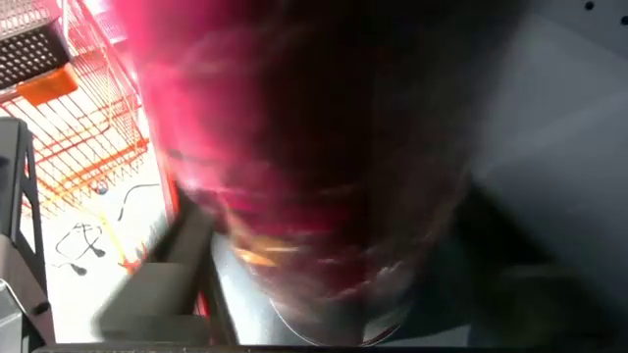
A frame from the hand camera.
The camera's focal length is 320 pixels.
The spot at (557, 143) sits 19.3 cm from the camera.
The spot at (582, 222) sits 16.3 cm from the camera.
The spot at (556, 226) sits 16.5 cm from the camera.
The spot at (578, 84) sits 21.3 cm from the camera.
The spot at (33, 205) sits 39.7 cm from the camera.
